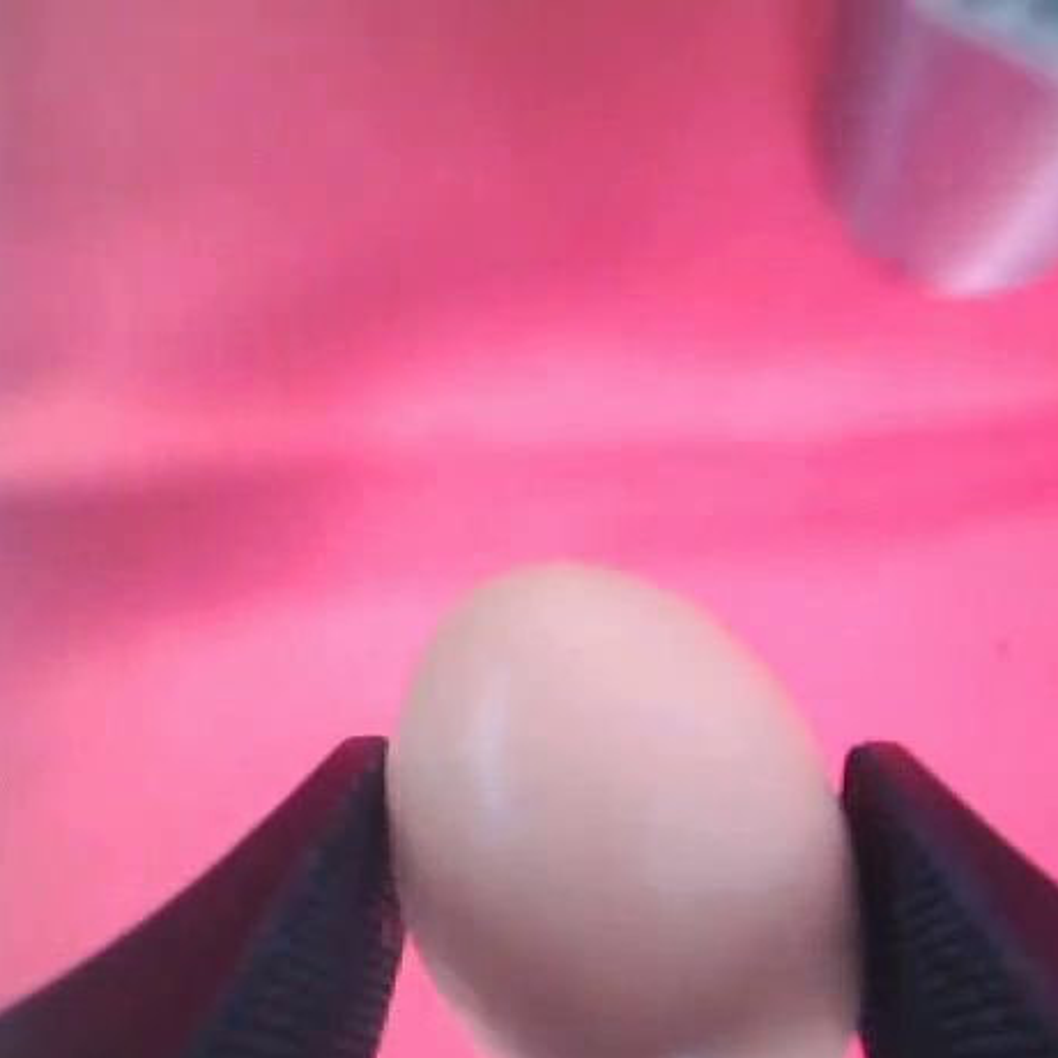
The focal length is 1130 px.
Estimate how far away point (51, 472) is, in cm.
20.6
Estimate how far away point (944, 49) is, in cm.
13.8
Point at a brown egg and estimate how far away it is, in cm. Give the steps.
Pixel: (617, 829)
Edge pixels: (394, 834), (845, 834)
Size in pixels = 845 - 394 = 451 px
True size ≈ 4.1 cm
Depth = focal length · true size / size in pixels = 1130 · 4.1 / 451 = 10.3 cm
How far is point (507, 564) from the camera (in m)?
0.20
